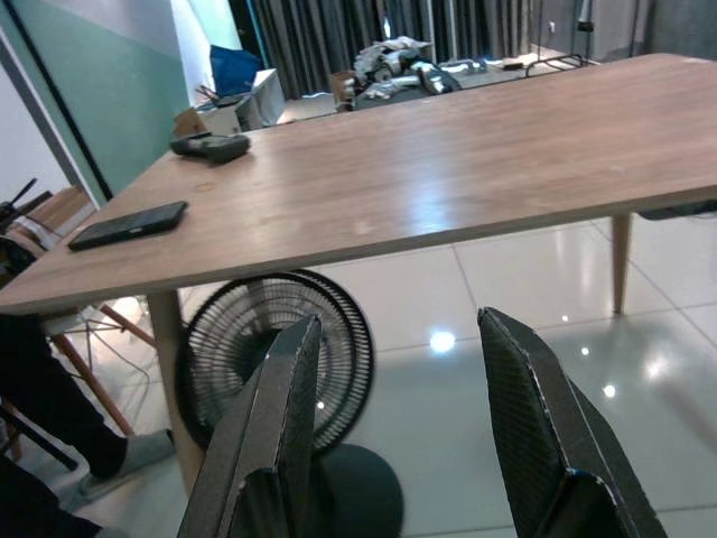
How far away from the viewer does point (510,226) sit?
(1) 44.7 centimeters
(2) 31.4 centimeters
(1) 44.7 centimeters

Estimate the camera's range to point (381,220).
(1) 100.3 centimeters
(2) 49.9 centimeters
(2) 49.9 centimeters

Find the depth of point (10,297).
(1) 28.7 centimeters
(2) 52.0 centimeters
(2) 52.0 centimeters

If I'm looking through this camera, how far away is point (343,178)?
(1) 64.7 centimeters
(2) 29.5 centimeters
(1) 64.7 centimeters

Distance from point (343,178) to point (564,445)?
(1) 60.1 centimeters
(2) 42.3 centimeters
(1) 60.1 centimeters

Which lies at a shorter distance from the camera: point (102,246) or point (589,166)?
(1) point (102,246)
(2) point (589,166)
(2) point (589,166)

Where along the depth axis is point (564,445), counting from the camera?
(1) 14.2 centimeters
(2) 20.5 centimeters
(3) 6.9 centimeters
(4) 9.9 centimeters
(3) 6.9 centimeters

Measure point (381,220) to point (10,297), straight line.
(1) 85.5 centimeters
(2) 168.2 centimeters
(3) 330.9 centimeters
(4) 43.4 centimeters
(4) 43.4 centimeters

